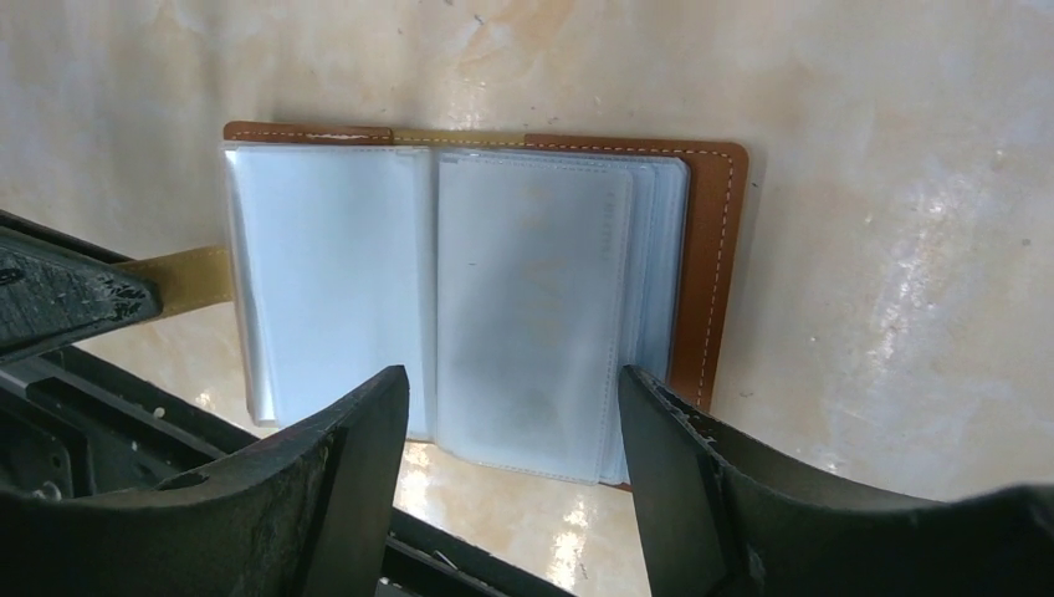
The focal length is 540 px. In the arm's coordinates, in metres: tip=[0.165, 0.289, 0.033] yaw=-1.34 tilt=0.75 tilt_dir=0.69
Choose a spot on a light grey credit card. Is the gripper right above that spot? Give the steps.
Light grey credit card: at (535, 286)
Spot straight below the gripper: (525, 366)
Error right in the image ≈ 0.004 m
Error up in the image ≈ 0.024 m
Image right, in the arm's axes = (cos(yaw), sin(yaw)) = (cos(-1.34), sin(-1.34)) = (0.229, -0.973)
Image up, in the arm's axes = (-sin(yaw), cos(yaw)) = (0.973, 0.229)
Move = error right × image right + error up × image up = 0.004 × (0.229, -0.973) + 0.024 × (0.973, 0.229) = (0.024, 0.002) m
Goal = tip + move = (0.165, 0.289) + (0.024, 0.002) = (0.189, 0.291) m
Length of the move = √(0.024² + 0.002²) = 0.024 m
Lined up (within 0.02 m)? 0.024 ≥ 0.02, so no
